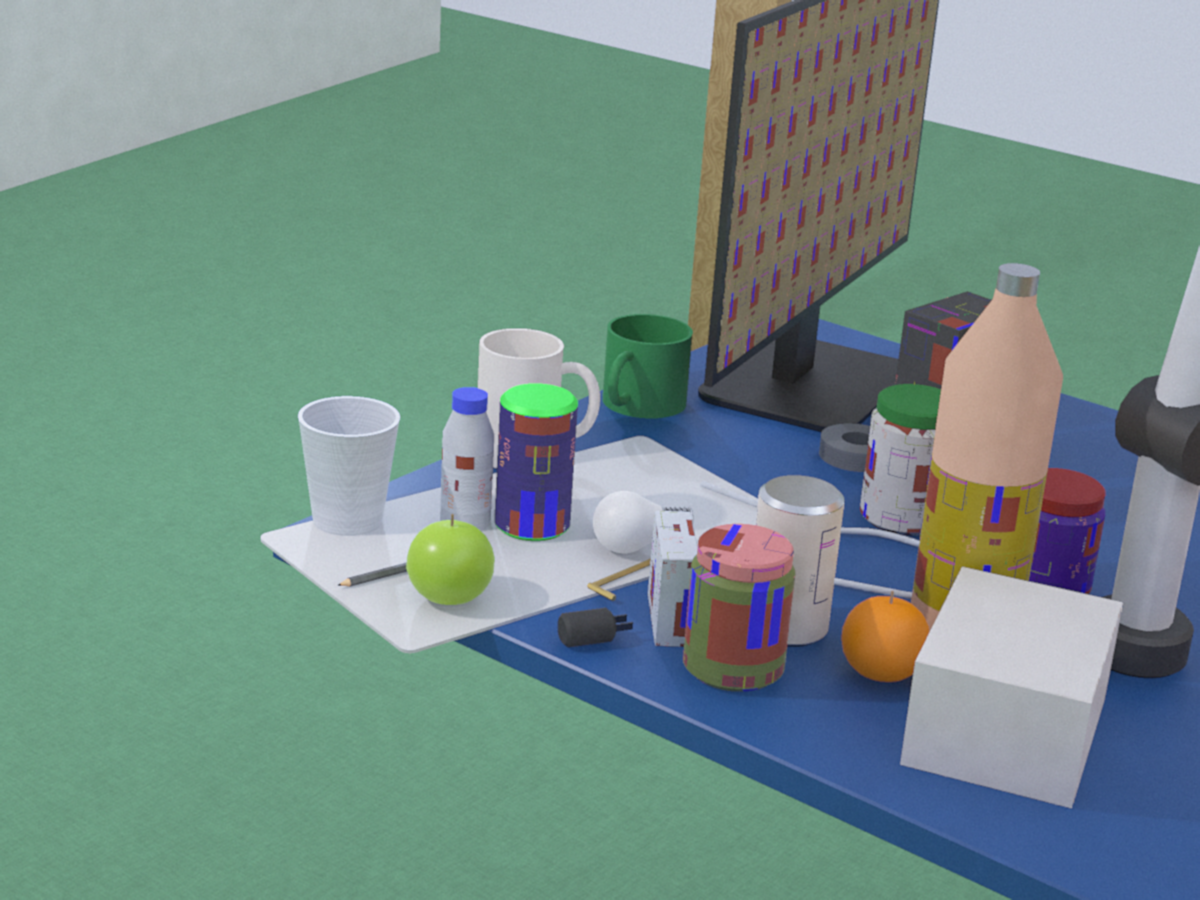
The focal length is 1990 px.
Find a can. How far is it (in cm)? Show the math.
Location: (535, 461)
Edges: (532, 540), (539, 384)
Size in pixels = sqrt((539 - 532)^2 + (540 - 384)^2) = 156 px
Actual size ≈ 13.3 cm
Depth = focal length * actual size / size in pixels = 1990 * 13.3 / 156 = 169.7 cm
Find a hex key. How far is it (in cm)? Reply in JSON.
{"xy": [614, 577], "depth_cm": 163.9}
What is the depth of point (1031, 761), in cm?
137.8
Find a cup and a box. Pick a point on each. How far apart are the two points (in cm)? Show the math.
Cup: at (348, 461), depth ≈ 164.6 cm
Box: at (1011, 686), depth ≈ 136.3 cm
Difference across the image ≈ 51.3 cm
Depth difference = 164.6 - 136.3 = 28.3 cm
Total distance = sqrt(difference across the image^2 + depth difference^2) = sqrt(51.3^2 + 28.3^2) = 58.6 cm
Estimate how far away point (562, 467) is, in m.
1.675
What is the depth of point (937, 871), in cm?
268.3
